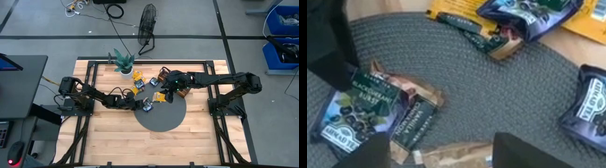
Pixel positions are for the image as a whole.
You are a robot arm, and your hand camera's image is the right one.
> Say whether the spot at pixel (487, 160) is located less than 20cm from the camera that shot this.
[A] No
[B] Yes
A
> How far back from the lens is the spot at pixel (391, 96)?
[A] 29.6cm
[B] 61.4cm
A
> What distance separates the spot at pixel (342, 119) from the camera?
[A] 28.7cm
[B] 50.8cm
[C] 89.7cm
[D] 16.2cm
A
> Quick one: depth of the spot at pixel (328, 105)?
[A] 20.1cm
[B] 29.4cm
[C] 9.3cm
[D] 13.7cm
B
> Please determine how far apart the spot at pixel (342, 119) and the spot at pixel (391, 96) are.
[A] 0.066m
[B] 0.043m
B
